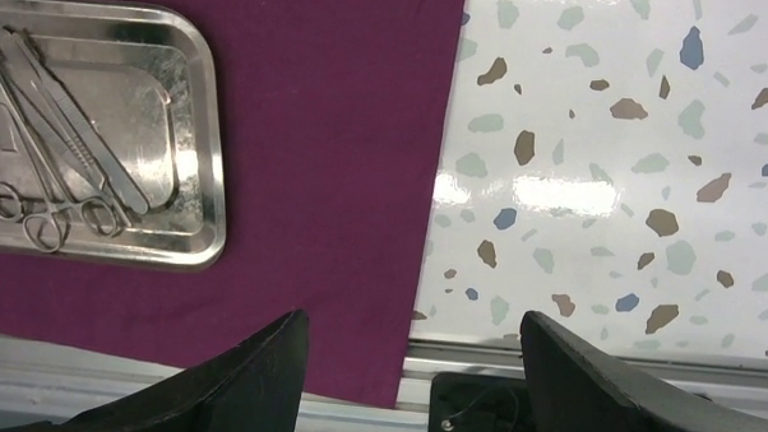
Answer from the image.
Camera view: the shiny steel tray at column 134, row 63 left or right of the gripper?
left
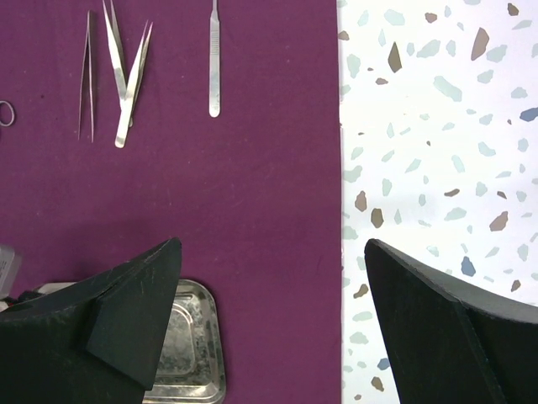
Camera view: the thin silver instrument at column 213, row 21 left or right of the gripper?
left
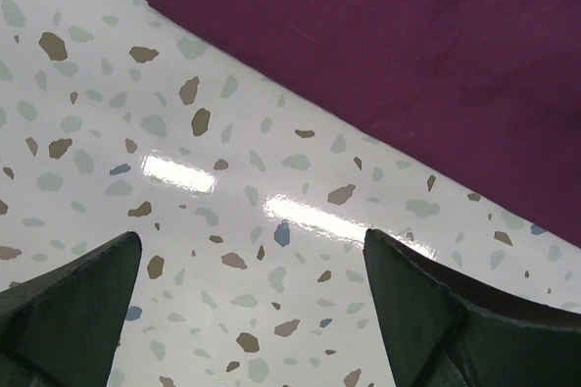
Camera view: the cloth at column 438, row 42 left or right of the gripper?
right
